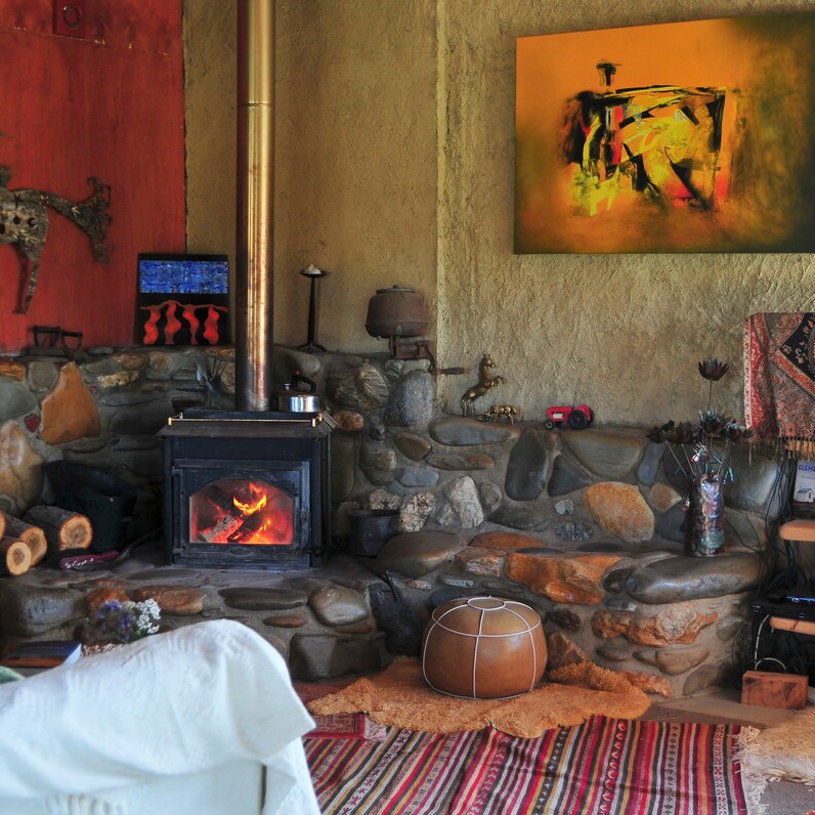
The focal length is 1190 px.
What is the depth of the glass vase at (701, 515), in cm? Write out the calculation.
Edges: (704, 473), (704, 556)
True size ≈ 31.3 cm
Size in pixels = 556 - 473 = 83 px
Depth = focal length · true size / size in pixels = 1190 · 31.3 / 83 = 448.8 cm
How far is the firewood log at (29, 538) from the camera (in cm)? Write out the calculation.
Edges: (6, 515), (46, 556)
True size ≈ 22.8 cm
Size in pixels = √((46 - 6)² + (556 - 515)²) = 57 px
Depth = focal length · true size / size in pixels = 1190 · 22.8 / 57 = 476.0 cm
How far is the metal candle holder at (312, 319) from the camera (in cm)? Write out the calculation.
Edges: (313, 264), (312, 352)
True size ≈ 40.1 cm
Size in pixels = √((313 - 312)² + (352 - 264)²) = 88 px
Depth = focal length · true size / size in pixels = 1190 · 40.1 / 88 = 542.3 cm
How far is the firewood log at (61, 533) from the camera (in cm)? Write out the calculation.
Edges: (22, 517), (93, 538)
True size ≈ 30.4 cm
Size in pixels = √((93 - 22)² + (538 - 517)²) = 74 px
Depth = focal length · true size / size in pixels = 1190 · 30.4 / 74 = 488.9 cm
